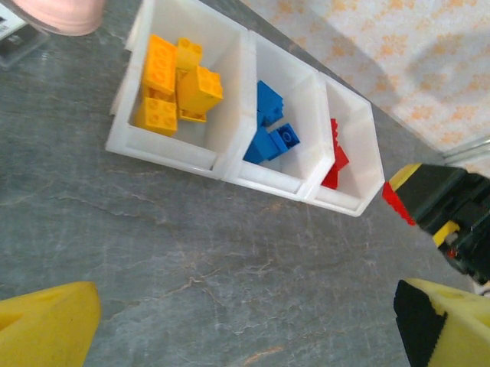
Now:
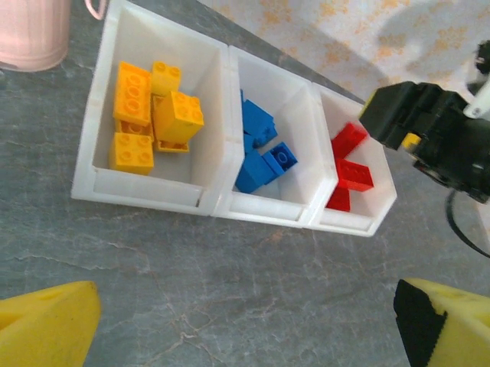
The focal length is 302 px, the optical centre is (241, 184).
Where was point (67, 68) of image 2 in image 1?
[101, 36]
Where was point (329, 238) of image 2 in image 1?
[321, 215]
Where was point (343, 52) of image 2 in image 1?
[348, 47]
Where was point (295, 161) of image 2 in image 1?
[298, 141]
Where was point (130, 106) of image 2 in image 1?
[158, 75]
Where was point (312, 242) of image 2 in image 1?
[306, 216]
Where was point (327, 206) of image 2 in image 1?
[322, 184]
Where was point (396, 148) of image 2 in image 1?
moved
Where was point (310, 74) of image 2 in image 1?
[316, 64]
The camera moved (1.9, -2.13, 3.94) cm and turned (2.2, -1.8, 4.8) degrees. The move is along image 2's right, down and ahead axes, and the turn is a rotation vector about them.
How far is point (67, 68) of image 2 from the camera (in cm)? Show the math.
Same point in image 1: (101, 36)
Lens distortion: small
With the camera's turn undone = (101, 36) rotated by (-2.2, 1.8, -4.8) degrees = (104, 63)
Parallax in x = 104 - 67 = 37 px
Pixels from centre = 104 - 241 = -137 px
Depth = (focal length * move right - pixels from centre * move ahead) / parallax = (302 * 1.9 - (-137) * 3.94) / 37 = (573.8 - (-539.78)) / 37 = 1113.58 / 37 = 30.1 cm
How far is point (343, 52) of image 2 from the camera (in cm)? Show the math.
Same point in image 1: (348, 47)
Lens distortion: small
With the camera's turn undone = (348, 47) rotated by (-2.2, 1.8, -4.8) degrees = (346, 51)
Parallax in x = 346 - 343 = 3 px, too small to triangulate
Depth: about 55.7 cm
